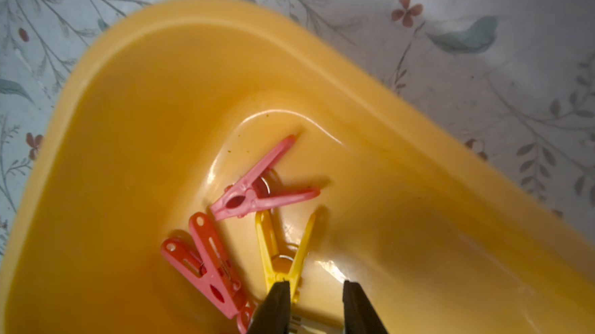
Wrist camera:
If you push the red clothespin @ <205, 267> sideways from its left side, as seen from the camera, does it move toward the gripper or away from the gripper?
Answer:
toward the gripper
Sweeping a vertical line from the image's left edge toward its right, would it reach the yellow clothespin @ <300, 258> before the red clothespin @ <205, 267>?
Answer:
no
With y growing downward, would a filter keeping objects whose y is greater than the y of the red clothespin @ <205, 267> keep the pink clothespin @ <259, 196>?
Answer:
no
